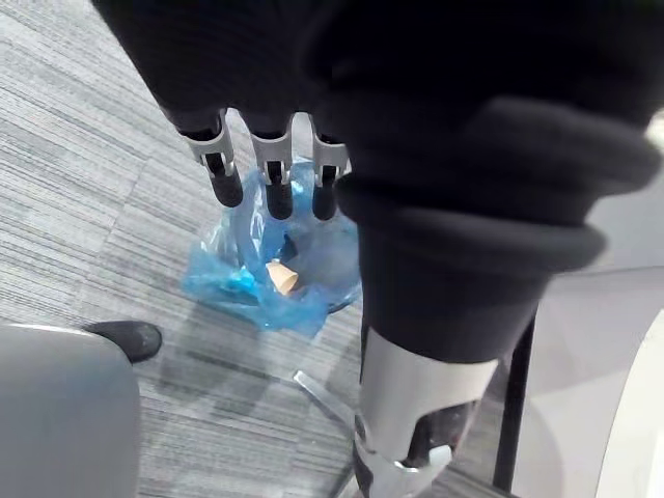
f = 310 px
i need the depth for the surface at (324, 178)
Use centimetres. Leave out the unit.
16.2
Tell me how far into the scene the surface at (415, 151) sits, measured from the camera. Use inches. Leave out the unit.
2.1
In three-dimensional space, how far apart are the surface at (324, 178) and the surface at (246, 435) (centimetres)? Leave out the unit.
56.4
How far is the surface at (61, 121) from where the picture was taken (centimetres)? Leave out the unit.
48.6
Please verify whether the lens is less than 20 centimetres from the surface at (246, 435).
No
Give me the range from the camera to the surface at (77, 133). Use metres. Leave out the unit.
0.494
